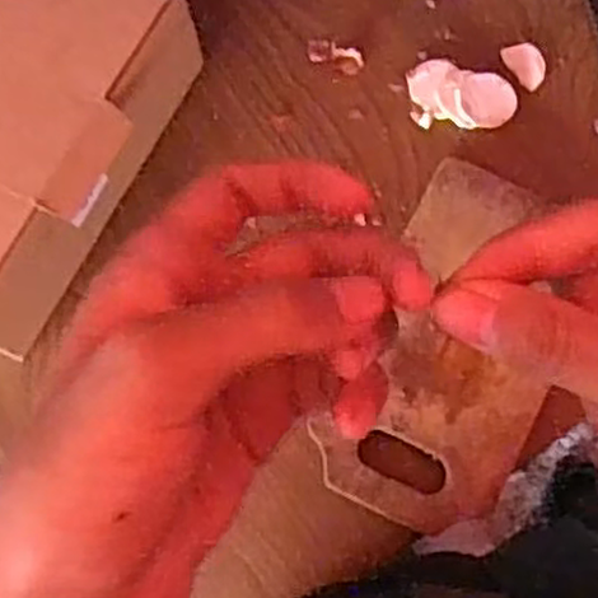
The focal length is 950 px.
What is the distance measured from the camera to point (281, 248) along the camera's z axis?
0.830ft

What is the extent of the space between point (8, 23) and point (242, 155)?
0.18 meters

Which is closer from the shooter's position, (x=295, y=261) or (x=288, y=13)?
(x=295, y=261)

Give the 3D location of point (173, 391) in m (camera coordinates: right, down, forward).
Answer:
(-0.027, 0.020, 0.204)

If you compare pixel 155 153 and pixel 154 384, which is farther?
pixel 155 153

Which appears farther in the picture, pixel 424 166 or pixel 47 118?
pixel 424 166

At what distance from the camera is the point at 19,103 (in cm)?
61.5

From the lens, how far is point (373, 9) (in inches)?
28.73

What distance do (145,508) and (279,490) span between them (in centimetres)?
44.6

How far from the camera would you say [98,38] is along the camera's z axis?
619 mm

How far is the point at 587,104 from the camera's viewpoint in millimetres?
705

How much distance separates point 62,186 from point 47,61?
0.09 metres

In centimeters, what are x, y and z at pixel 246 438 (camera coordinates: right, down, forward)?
(-1.4, 3.7, 25.5)

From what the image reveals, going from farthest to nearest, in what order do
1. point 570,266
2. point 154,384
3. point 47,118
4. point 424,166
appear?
1. point 424,166
2. point 47,118
3. point 570,266
4. point 154,384

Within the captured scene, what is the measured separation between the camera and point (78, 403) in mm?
208

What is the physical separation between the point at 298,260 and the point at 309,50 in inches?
19.93

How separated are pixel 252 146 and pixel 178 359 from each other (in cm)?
51.9

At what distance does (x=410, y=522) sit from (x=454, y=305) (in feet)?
1.39

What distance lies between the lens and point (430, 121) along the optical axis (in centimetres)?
70.2

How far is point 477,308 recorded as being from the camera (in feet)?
0.76

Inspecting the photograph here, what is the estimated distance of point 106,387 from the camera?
206 mm

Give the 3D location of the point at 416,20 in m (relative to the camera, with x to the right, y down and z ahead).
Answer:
(0.092, -0.217, 0.726)

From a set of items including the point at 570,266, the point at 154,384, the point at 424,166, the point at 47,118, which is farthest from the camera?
the point at 424,166
